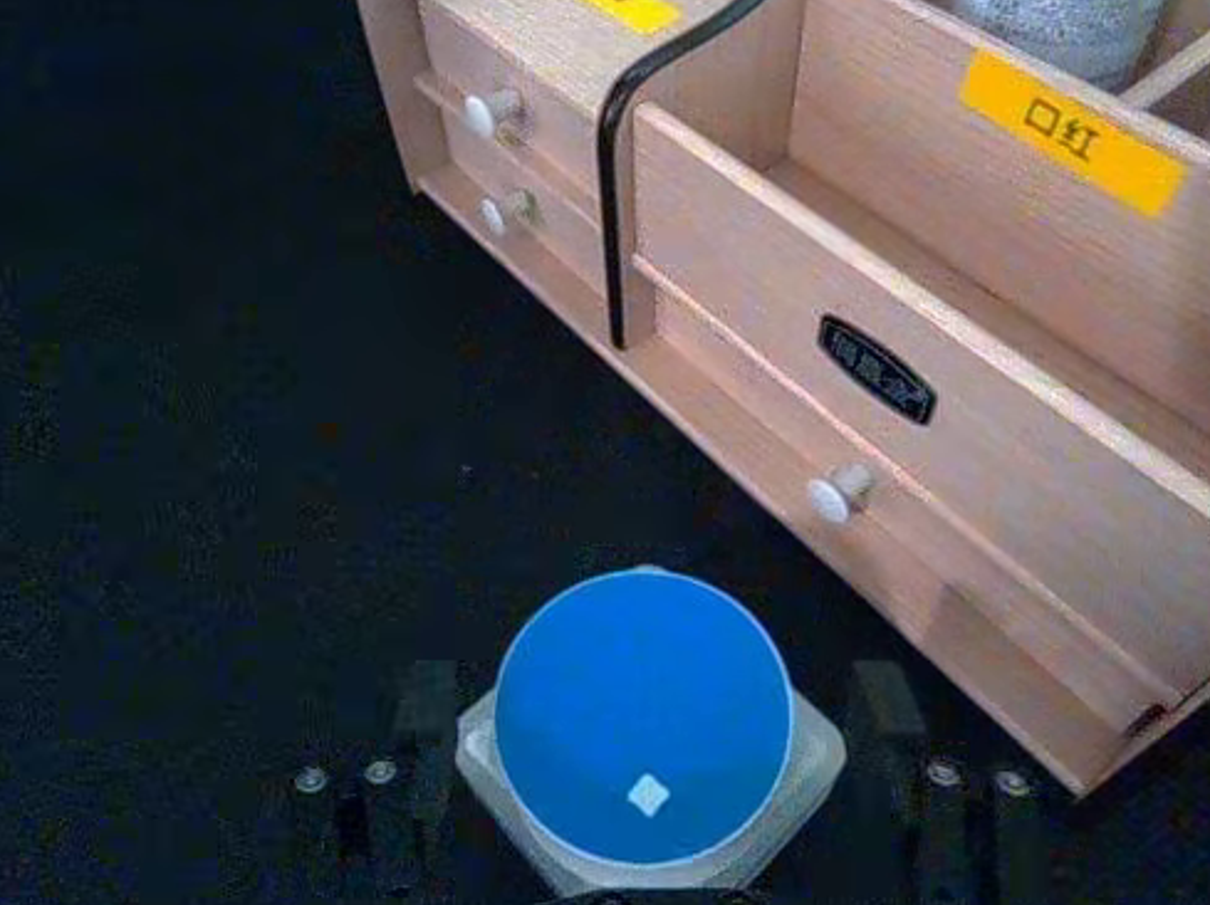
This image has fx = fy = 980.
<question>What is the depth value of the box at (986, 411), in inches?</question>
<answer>7.1 in.</answer>
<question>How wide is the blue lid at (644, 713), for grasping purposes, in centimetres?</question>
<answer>5.2 cm.</answer>
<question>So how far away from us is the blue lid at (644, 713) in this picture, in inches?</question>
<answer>6.8 in.</answer>
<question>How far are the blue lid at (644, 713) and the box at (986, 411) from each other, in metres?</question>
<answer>0.083 m.</answer>
